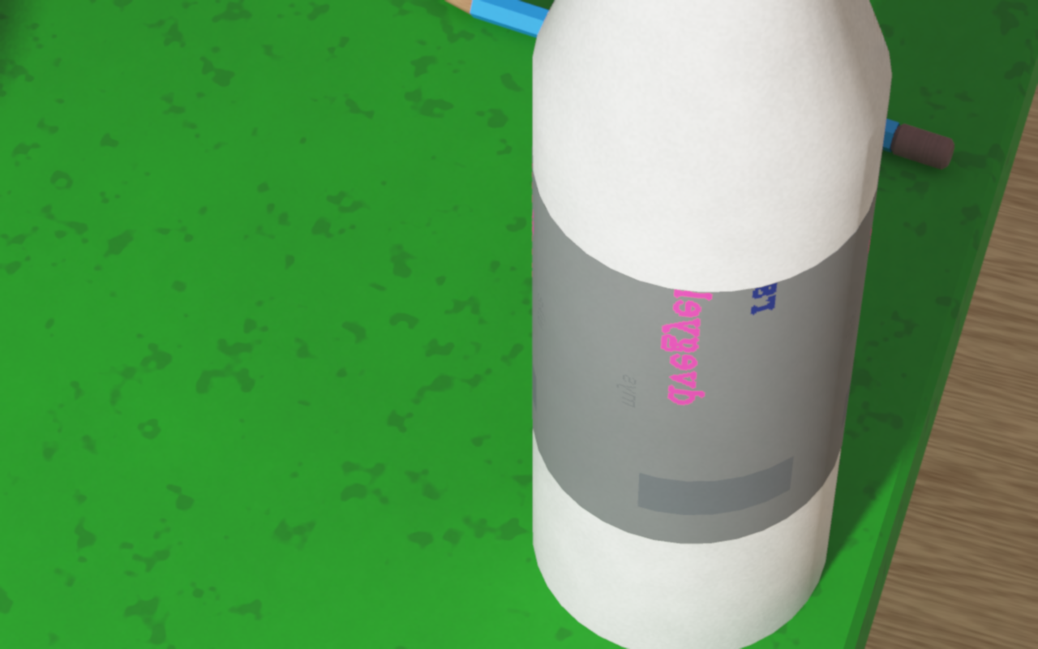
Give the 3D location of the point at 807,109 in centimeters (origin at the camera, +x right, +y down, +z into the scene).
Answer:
(4.6, -3.4, 48.0)

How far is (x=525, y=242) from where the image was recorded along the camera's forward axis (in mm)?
659

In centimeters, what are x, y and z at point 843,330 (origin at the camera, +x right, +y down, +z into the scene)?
(5.7, 0.1, 53.3)

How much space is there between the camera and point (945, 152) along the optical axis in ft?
2.186

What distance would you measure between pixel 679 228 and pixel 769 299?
0.025 metres

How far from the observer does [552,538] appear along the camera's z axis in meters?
0.587

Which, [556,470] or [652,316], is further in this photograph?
[556,470]

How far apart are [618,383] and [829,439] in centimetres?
5.1

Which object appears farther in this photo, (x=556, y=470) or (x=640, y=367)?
(x=556, y=470)

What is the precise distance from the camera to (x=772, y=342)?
51.7 centimetres

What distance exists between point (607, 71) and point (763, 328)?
0.194 feet

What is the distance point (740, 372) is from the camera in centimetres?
52.1

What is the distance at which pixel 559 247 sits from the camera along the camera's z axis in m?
0.515

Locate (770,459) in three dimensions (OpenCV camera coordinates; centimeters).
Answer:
(4.6, 2.4, 54.5)

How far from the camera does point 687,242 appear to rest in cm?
49.3

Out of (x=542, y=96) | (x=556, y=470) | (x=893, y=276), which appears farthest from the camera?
(x=893, y=276)

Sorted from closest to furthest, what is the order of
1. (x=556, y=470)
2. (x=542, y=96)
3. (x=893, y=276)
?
(x=542, y=96)
(x=556, y=470)
(x=893, y=276)

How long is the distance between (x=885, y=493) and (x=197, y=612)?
0.466ft

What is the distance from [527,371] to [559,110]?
152 millimetres

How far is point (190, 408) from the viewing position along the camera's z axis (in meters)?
0.631

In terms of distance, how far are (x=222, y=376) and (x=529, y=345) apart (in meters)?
0.066

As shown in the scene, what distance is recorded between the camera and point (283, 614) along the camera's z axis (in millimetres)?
600
